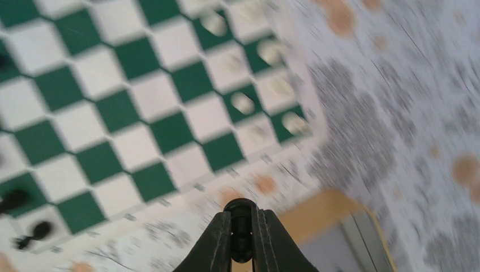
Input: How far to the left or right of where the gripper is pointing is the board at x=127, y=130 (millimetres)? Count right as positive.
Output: -112
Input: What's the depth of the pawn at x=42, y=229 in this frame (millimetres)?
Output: 223
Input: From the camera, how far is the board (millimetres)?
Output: 227
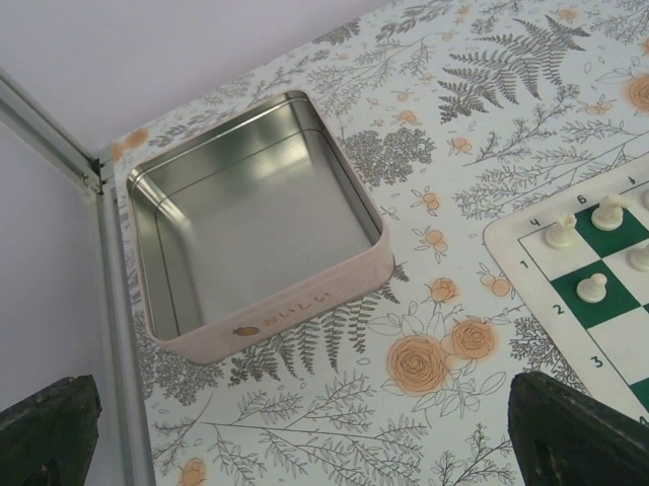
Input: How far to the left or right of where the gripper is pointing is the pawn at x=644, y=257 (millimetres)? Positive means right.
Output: 223
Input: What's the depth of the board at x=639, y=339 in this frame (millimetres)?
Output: 264
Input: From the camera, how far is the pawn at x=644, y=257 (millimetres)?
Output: 280
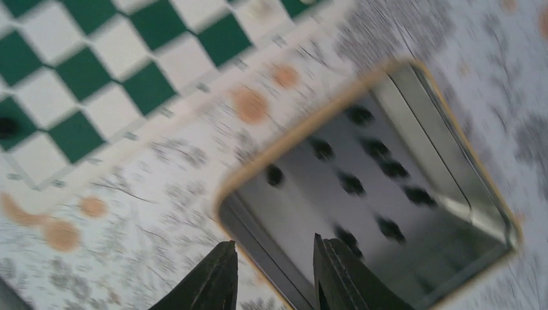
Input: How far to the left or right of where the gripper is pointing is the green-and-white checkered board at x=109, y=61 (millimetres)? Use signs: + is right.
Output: -140
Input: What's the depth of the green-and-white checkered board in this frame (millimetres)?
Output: 222
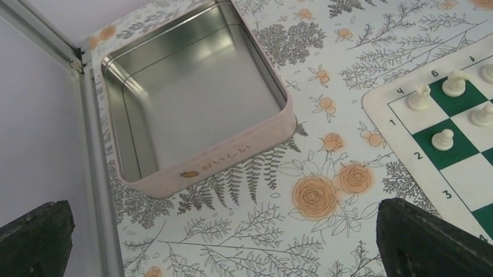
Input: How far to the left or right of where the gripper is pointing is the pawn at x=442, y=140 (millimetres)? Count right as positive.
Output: 193
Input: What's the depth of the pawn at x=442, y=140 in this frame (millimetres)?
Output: 282
